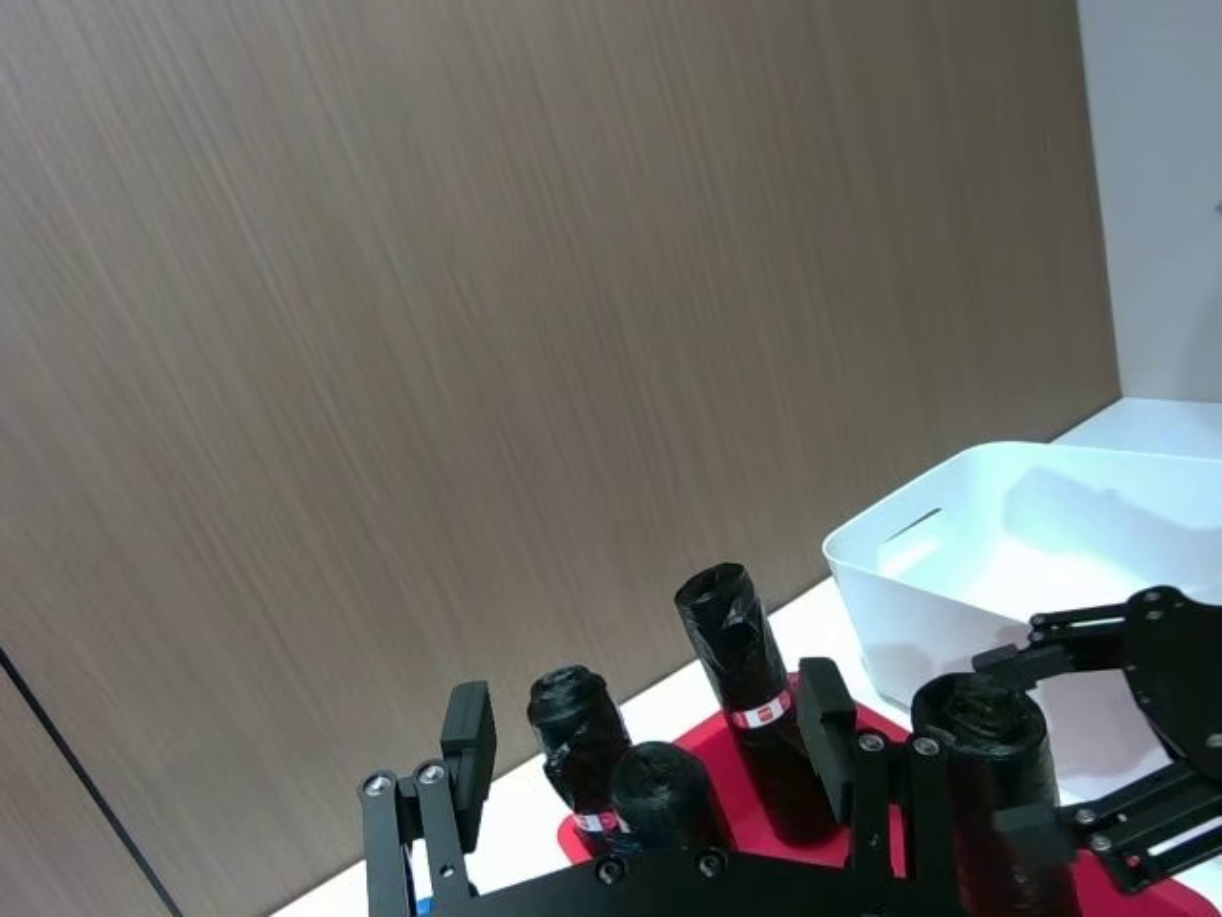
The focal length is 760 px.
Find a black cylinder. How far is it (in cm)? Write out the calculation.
Location: (718, 602)
Edge pixels: (705, 572), (816, 840)
Apparent span = sqrt((816 - 705)**2 + (840 - 572)**2) = 290 px
True span ~ 15.9 cm
Depth = focal length * true span / apparent span = 760 * 15.9 / 290 = 41.7 cm
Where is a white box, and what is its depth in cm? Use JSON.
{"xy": [1012, 533], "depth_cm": 57.9}
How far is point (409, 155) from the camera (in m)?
0.489
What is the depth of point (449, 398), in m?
0.519
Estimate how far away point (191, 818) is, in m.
0.473
